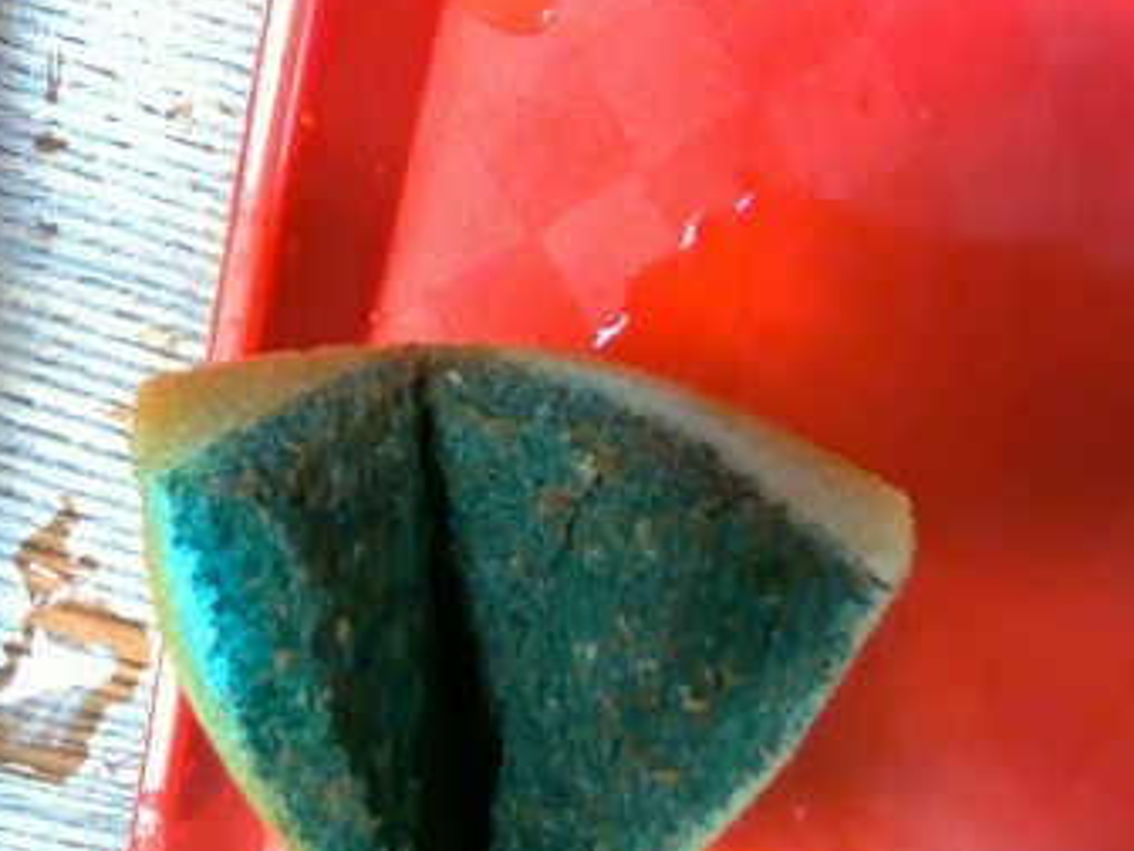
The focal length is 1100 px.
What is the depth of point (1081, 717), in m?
0.131
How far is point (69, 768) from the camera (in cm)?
14.3
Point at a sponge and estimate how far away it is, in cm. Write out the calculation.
Position in the image: (524, 582)
Edge pixels: (350, 350), (715, 831)
Span in pixels = sqrt((715 - 350)^2 + (831 - 350)^2) = 604 px
Physical span: about 4.1 cm
Distance = focal length * physical span / span in pixels = 1100 * 4.1 / 604 = 7.5 cm
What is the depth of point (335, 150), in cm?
10.6
